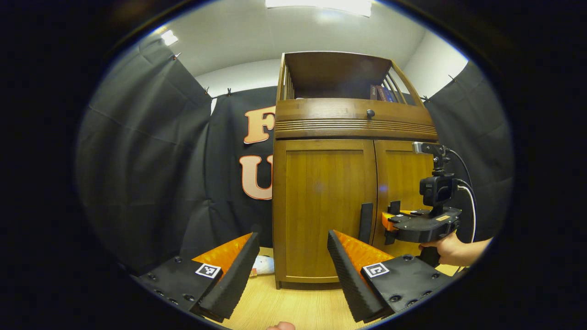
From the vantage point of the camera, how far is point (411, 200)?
12.50 inches

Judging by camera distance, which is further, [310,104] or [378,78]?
[378,78]

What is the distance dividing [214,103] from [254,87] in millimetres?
405

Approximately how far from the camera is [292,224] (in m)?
0.375

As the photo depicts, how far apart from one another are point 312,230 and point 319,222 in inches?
1.24

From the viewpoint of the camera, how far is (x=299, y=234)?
1.214 ft

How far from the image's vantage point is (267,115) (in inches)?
39.21

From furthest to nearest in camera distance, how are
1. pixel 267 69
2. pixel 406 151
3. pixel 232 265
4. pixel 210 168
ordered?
pixel 267 69
pixel 210 168
pixel 406 151
pixel 232 265

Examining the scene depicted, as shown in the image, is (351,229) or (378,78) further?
(378,78)

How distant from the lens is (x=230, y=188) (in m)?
0.970

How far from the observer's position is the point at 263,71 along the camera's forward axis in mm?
1246

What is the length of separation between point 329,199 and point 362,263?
301 mm

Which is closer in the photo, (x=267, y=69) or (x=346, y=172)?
(x=346, y=172)

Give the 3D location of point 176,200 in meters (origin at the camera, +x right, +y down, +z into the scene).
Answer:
(-0.695, 0.220, 0.667)

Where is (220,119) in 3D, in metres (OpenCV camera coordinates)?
(-0.579, -0.450, 1.038)

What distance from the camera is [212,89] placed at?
124.2 cm

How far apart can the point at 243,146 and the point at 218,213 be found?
0.576 metres

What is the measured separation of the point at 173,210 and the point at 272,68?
5.656ft

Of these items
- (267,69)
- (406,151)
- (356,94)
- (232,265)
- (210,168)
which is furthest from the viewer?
(267,69)

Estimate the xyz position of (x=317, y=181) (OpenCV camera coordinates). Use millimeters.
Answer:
(66, 41, 379)

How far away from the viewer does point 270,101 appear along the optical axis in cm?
103.2

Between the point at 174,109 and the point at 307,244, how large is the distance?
106.1 cm

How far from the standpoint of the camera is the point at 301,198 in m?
0.379
